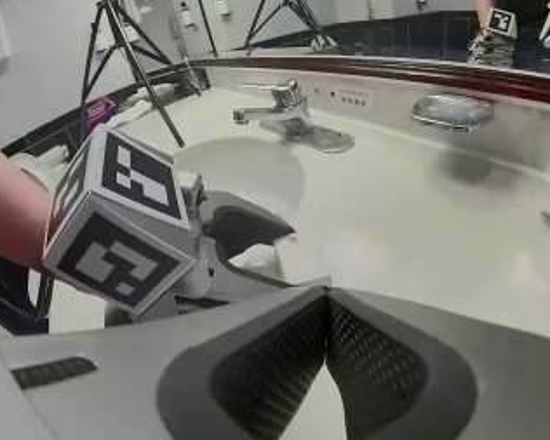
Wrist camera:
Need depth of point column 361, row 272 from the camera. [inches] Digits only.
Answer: 10.1
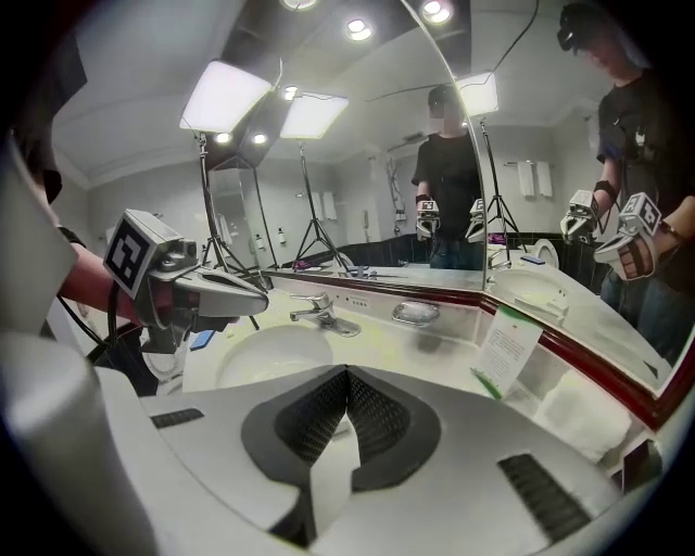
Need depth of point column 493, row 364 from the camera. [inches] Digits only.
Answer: 8.3
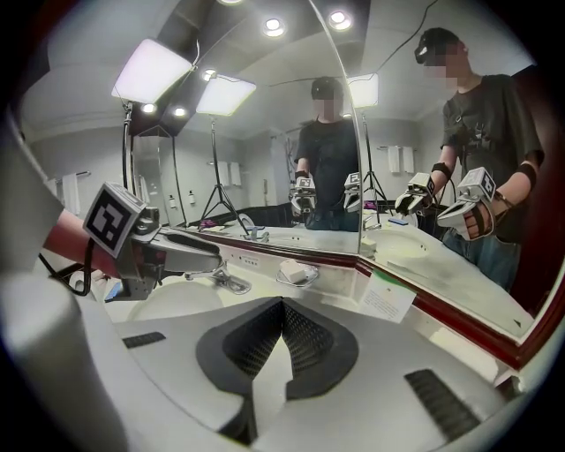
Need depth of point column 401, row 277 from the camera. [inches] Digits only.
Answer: 6.9
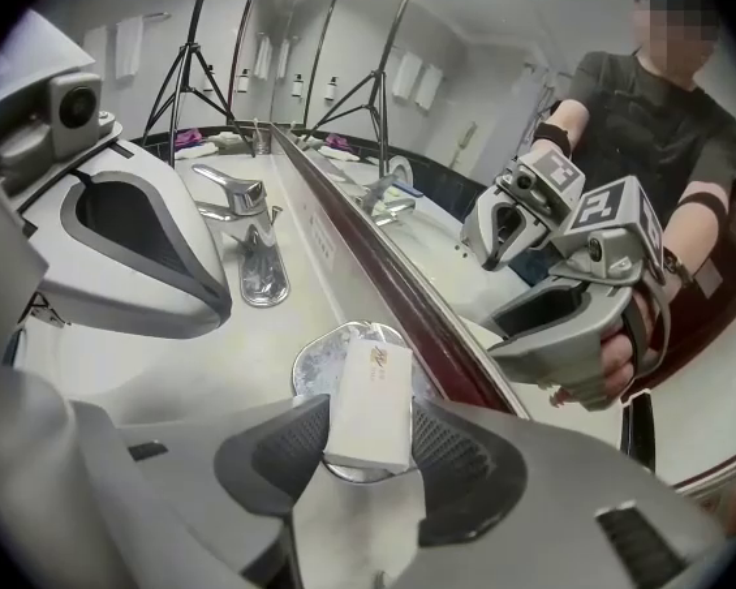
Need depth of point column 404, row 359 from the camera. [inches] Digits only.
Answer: 4.8
